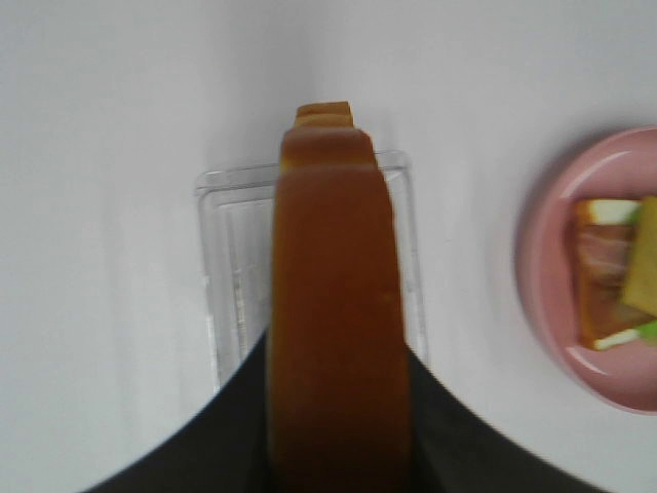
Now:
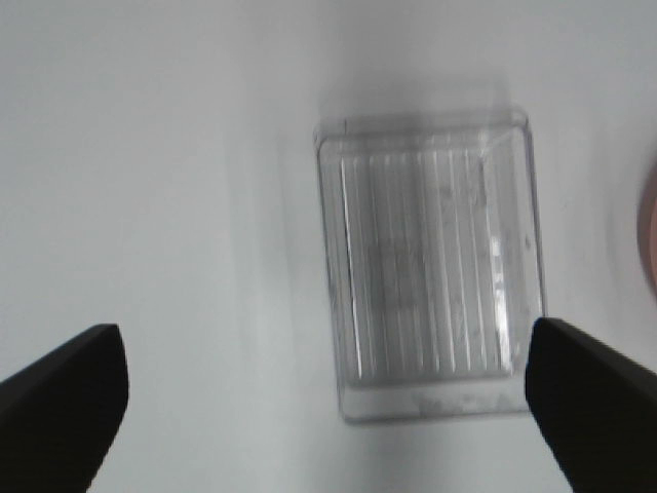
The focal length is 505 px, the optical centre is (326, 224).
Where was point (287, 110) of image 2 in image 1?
[167, 160]
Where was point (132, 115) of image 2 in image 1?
out of view
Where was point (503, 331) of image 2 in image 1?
hidden
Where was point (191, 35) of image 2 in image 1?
[54, 82]
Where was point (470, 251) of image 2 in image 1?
hidden
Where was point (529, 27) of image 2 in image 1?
[405, 73]
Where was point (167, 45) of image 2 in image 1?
[27, 94]
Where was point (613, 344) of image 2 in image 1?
[499, 373]
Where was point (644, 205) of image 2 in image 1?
[518, 239]
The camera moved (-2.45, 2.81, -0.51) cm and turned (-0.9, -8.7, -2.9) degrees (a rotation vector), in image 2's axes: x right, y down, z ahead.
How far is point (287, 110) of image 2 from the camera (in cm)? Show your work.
Match in image 1: (167, 160)
Lens distortion: small
With the camera's turn undone = (167, 160) rotated by (0.9, 8.7, 2.9) degrees = (251, 148)
Parallax in y = 148 − 110 = 38 px
Pixels from centre = 148 − 224 = -76 px
Depth = (focal length × move down − pixels from centre × move ahead) / parallax = (505 × 2.81 − (-76) × (-0.51)) / 38 = (1419.05 − 38.76) / 38 = 1380.29 / 38 = 36.3 cm
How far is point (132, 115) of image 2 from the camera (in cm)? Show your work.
Match in image 1: out of view, so can't triangulate
Estimated depth ≈ 36.0 cm
